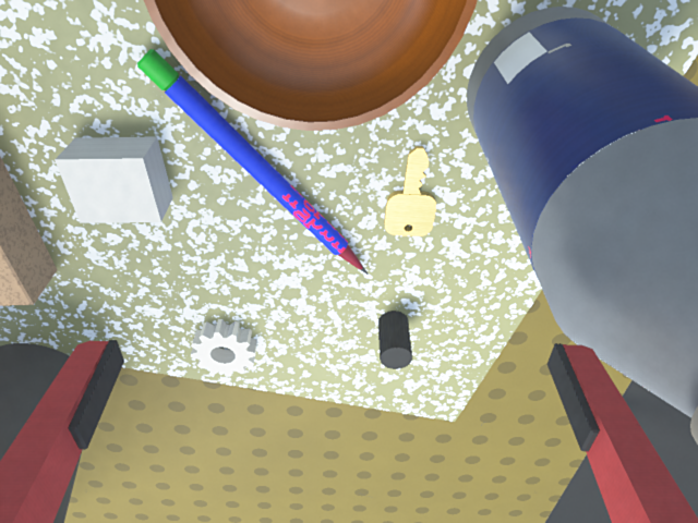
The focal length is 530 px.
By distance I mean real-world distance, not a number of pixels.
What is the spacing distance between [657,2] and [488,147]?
3.12 inches

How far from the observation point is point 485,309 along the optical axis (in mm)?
266

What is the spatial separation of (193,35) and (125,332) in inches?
6.72

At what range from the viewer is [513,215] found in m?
0.144

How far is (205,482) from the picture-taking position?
37.3 cm

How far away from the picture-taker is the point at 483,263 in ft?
0.811

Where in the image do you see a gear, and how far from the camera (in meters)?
(223, 356), 0.281 meters

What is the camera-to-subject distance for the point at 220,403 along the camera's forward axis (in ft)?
1.038

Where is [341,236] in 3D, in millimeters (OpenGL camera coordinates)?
(-3, 11, -232)

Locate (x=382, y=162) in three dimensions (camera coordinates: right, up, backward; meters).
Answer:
(0.014, 0.040, -0.215)

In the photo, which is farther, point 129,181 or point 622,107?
point 129,181

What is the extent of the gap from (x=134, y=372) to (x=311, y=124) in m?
0.197

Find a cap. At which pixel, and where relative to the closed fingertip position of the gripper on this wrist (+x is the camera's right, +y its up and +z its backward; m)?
[394,340], offset (0.024, -0.021, -0.153)

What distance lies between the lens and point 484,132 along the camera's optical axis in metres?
0.170

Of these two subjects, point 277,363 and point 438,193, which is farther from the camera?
point 277,363

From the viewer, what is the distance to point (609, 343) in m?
0.105

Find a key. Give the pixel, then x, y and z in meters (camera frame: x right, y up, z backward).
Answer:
(411, 201), at (0.026, 0.026, -0.222)

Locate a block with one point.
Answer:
(116, 179)

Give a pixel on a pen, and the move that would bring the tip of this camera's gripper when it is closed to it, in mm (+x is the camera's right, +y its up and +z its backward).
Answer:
(244, 154), offset (-38, 58, -106)

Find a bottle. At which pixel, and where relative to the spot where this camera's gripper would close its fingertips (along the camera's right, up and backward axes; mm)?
[600, 187], offset (52, 31, -7)

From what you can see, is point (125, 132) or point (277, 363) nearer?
point (125, 132)

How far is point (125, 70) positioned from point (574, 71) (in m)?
0.151

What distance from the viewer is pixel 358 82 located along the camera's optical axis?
17.9 cm
